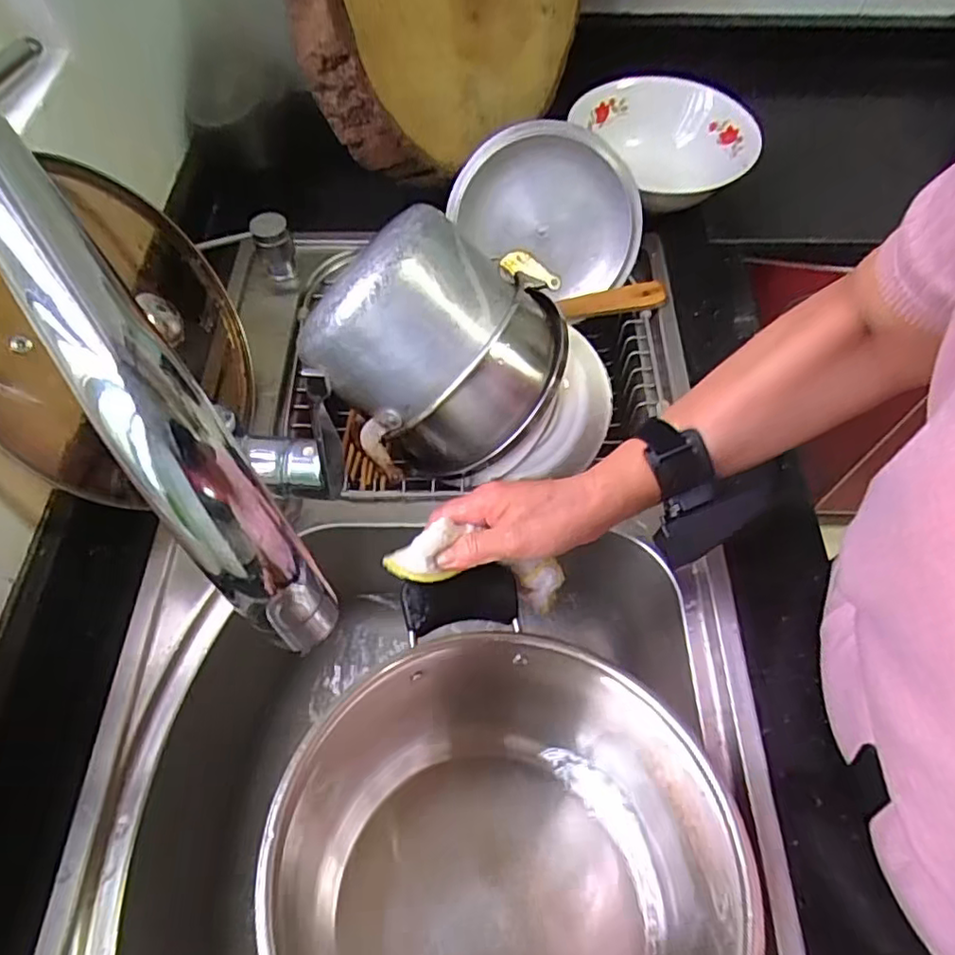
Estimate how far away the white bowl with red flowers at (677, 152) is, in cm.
67.5
